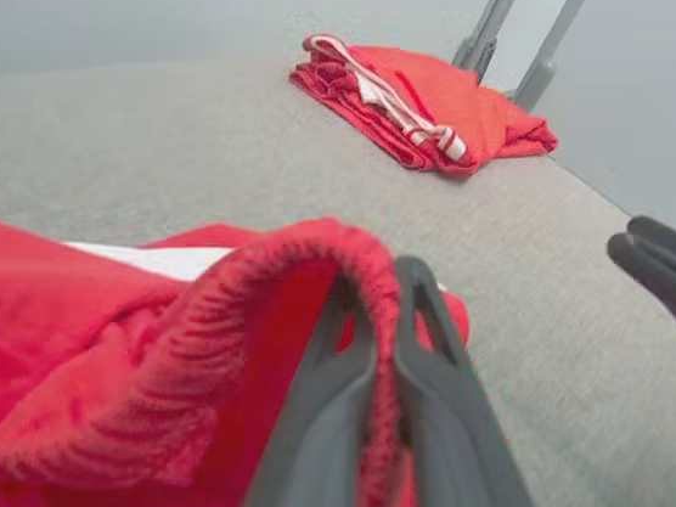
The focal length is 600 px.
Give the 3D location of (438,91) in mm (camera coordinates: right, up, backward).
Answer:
(82, 133, -476)

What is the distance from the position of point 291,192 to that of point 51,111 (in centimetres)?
14.2

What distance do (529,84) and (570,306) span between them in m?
0.948

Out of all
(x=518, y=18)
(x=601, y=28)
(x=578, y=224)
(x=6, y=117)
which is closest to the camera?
(x=6, y=117)

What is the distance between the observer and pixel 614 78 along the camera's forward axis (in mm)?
1065

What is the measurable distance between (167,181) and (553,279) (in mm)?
241

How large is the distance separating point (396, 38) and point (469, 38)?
23.4 cm

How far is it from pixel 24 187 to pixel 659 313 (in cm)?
38.4

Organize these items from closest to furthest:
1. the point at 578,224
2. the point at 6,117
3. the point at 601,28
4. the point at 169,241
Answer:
the point at 169,241 < the point at 6,117 < the point at 578,224 < the point at 601,28

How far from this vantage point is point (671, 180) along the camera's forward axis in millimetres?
1041

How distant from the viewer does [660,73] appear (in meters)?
1.001

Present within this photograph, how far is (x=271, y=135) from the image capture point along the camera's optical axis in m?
0.395

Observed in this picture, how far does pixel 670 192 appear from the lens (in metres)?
1.051

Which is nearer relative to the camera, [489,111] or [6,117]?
[6,117]

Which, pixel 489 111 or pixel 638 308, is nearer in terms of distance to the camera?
pixel 638 308

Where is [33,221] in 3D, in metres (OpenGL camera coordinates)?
(-0.133, 0.014, -0.275)

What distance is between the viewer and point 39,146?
320mm

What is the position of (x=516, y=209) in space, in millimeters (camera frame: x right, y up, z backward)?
(131, 32, -426)

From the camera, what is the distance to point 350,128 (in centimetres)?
43.7

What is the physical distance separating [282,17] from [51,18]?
1.024 feet

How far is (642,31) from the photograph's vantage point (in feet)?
3.291

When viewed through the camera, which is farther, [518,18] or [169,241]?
[518,18]

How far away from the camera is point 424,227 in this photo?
365mm
